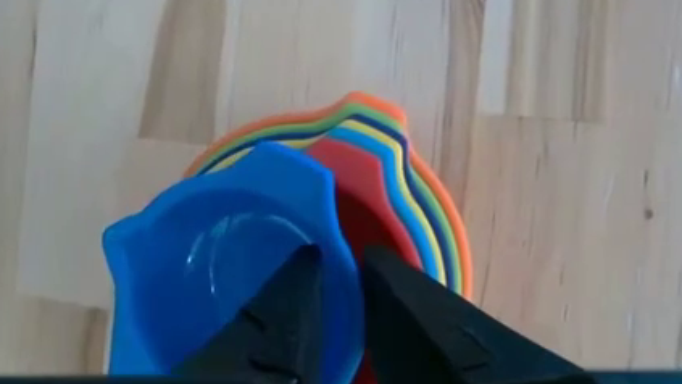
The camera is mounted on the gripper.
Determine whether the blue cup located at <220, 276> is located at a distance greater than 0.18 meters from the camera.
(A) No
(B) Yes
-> (A) No
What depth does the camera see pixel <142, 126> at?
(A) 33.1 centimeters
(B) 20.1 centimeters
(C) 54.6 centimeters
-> (B) 20.1 centimeters
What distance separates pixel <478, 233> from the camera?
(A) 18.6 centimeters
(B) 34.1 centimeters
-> (A) 18.6 centimeters
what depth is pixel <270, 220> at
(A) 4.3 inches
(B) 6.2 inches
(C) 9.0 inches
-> (A) 4.3 inches
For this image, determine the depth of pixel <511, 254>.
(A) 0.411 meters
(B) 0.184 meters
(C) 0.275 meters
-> (B) 0.184 meters
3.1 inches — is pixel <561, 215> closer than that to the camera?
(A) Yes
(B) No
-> (B) No
